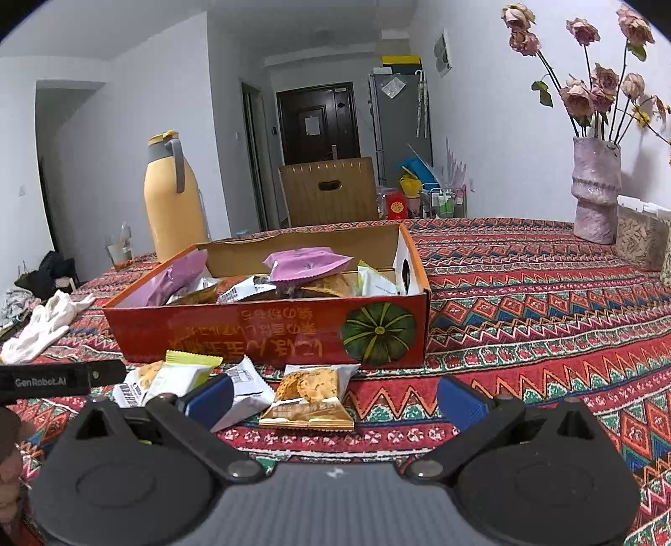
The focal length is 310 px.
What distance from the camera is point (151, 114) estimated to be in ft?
7.404

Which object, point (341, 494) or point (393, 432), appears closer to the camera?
point (341, 494)

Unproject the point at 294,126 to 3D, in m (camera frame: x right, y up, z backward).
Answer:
(-0.656, 2.744, -4.267)

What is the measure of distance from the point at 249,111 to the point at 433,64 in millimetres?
2268

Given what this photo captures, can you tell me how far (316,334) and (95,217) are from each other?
388.5 cm

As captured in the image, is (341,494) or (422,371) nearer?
(341,494)

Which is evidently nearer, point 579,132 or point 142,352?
point 142,352

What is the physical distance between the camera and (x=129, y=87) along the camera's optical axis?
2.095m

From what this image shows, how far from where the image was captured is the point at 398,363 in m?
0.250

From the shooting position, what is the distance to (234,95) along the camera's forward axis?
8.857 ft

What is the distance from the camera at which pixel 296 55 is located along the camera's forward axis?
3.482 m

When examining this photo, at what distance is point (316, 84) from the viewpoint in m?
3.895

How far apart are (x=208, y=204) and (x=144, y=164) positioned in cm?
88.8

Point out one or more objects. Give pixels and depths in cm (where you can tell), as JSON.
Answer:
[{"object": "container", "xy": [638, 240]}, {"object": "golden cracker packet", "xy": [308, 397], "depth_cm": 20.1}]

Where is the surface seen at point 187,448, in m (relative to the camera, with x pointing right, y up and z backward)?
(-0.035, -0.034, -0.062)

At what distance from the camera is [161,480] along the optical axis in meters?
0.046

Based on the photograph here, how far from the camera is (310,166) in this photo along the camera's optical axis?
1206mm

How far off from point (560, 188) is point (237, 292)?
1.077 meters
